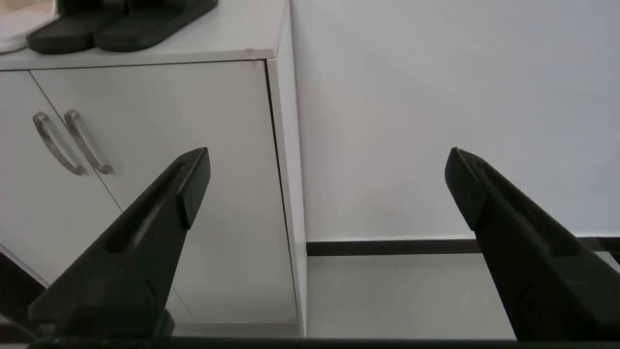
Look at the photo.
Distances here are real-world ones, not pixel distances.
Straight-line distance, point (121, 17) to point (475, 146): 634 mm.
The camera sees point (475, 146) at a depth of 643 mm.
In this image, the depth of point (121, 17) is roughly 356 mm.
